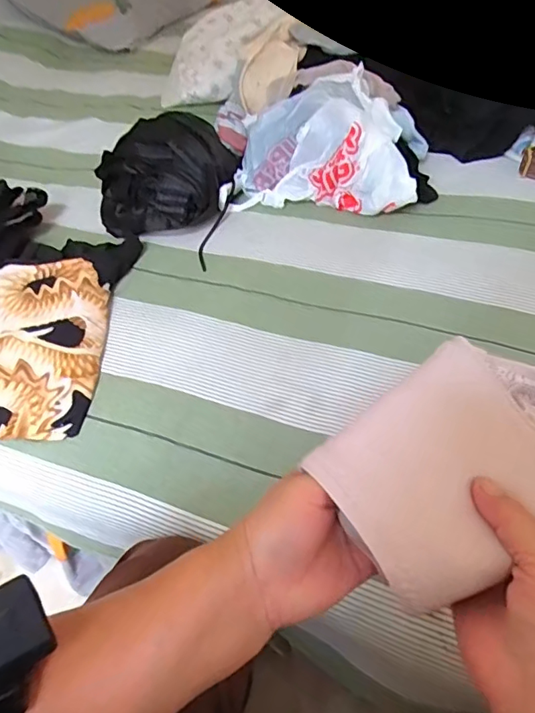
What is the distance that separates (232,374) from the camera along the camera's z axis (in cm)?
56.4

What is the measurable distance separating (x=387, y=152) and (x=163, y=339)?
0.39 metres

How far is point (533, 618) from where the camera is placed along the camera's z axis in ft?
0.82

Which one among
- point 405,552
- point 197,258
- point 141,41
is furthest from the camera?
point 141,41

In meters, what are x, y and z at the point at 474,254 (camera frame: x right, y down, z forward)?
(0.265, -0.131, 0.661)

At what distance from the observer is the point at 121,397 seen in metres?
0.55

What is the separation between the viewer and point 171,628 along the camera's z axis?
25.7 centimetres

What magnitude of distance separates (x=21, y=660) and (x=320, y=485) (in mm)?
161

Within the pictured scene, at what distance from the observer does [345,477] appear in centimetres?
28.5

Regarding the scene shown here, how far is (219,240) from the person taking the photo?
0.71 metres

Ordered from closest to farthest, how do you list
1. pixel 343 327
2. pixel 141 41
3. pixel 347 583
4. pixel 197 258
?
pixel 347 583 → pixel 343 327 → pixel 197 258 → pixel 141 41

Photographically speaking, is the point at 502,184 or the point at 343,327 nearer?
the point at 343,327

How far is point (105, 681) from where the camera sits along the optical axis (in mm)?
243

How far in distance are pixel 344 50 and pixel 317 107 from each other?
174 millimetres

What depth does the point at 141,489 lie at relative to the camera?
505mm

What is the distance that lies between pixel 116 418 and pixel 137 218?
1.017ft

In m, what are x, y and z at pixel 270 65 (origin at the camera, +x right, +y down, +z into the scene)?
(0.005, -0.475, 0.845)

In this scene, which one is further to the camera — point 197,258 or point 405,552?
point 197,258

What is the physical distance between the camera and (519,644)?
251 mm

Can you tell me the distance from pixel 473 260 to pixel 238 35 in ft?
2.33

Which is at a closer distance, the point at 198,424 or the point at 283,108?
the point at 198,424

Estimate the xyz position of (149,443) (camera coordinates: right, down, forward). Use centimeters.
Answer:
(-11.5, 8.5, 50.6)

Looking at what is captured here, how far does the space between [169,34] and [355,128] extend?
868 millimetres
